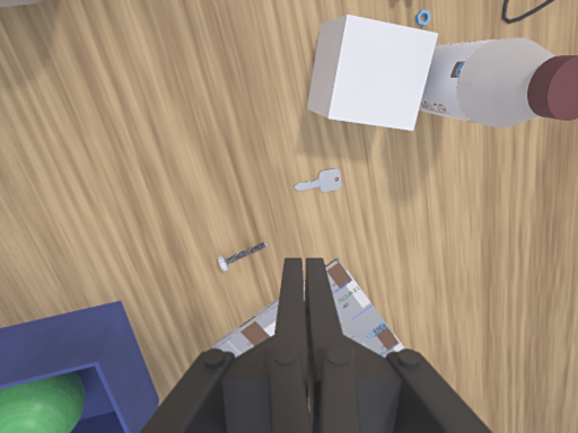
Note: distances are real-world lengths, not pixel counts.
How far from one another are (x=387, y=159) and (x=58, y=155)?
26.2cm

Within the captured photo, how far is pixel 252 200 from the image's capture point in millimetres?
330

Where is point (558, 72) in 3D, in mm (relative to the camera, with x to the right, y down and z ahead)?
(125, -67, 181)

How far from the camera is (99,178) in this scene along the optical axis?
30.1 centimetres

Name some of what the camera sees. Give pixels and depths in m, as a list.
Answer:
- bin (79, 348): 0.286 m
- bolt (241, 255): 0.336 m
- cube (370, 71): 0.248 m
- bottle (500, 82): 0.209 m
- ball (43, 405): 0.296 m
- key (323, 180): 0.332 m

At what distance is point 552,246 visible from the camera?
0.41 metres

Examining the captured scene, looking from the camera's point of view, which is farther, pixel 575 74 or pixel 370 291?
pixel 370 291

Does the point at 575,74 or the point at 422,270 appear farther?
the point at 422,270

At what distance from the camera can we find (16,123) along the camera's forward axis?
277 millimetres

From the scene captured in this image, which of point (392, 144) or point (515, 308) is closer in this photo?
point (392, 144)

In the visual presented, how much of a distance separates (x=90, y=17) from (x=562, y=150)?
413mm

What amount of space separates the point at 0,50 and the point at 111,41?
7.1cm

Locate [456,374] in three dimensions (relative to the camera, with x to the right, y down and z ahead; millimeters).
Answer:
(195, 184, 452)

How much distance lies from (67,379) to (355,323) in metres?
0.26

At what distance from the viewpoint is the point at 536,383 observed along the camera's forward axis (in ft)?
1.59

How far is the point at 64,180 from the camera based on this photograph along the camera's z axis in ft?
0.97

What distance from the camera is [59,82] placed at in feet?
0.89

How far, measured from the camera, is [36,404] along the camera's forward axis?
0.29m
